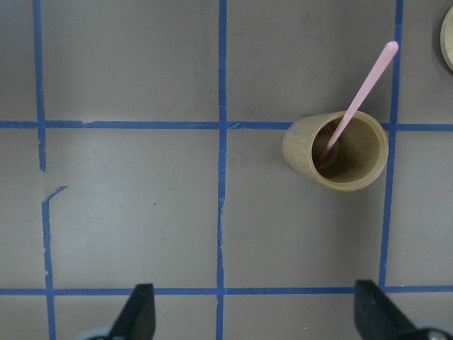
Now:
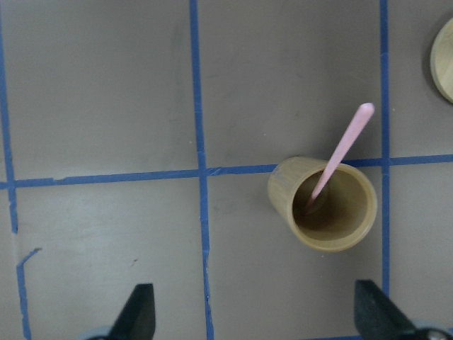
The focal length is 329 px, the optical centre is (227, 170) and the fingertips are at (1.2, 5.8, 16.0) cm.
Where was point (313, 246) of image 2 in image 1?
[330, 186]
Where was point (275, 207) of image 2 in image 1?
[289, 162]
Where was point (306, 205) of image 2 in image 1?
[321, 158]
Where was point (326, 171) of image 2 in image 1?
[346, 116]
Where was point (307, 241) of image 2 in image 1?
[325, 181]
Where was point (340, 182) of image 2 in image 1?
[353, 135]
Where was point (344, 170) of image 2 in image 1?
[360, 118]
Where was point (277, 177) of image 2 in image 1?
[294, 131]
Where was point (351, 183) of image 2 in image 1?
[365, 133]
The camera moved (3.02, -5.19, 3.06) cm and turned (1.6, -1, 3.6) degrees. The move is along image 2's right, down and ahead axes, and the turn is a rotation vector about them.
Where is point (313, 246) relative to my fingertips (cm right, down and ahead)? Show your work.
Match in image 1: (330, 186)
Lens distortion: small
Corrected for the turn = (330, 186) rotated by (-1.6, 1, -3.6) degrees = (338, 189)
Parallax in y = 189 - 246 = -57 px
Pixels from centre = 189 - 170 = 19 px
Depth = (focal length * move down - pixels from centre * move ahead) / parallax = (329 * (-5.19) - 19 * 3.06) / (-57) = (-1707.51 - 58.14) / (-57) = -1765.65 / (-57) = 31.0 cm
Right of the camera = (x - centre x) * depth / focal length = (313 - 227) * 31.0 / 329 = 8.1 cm
Down from the camera = (y - centre y) * depth / focal length = (246 - 170) * 31.0 / 329 = 7.2 cm
Offset = (right, down, depth) - fingertips = (8.1, 7.2, 31.0) - (1.2, 5.8, 16.0) = (6.9, 1.4, 15.0) cm
Is that point where the fingertips would close? no
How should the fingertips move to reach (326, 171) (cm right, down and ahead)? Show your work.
Match in image 1: (346, 116)
Lens distortion: small
Corrected for the turn = (346, 116) rotated by (-1.6, 1, -3.6) degrees = (349, 118)
Parallax in y = 118 - 171 = -53 px
Pixels from centre = 118 - 170 = -52 px
Depth = (focal length * move down - pixels from centre * move ahead) / parallax = (329 * (-5.19) - (-52) * 3.06) / (-53) = (-1707.51 - (-159.12)) / (-53) = -1548.39 / (-53) = 29.2 cm
Right of the camera = (x - centre x) * depth / focal length = (326 - 227) * 29.2 / 329 = 8.8 cm
Down from the camera = (y - centre y) * depth / focal length = (171 - 170) * 29.2 / 329 = 0.1 cm
Offset = (right, down, depth) - fingertips = (8.8, 0.1, 29.2) - (1.2, 5.8, 16.0) = (7.6, -5.7, 13.2) cm
Is that point where the fingertips would close? no
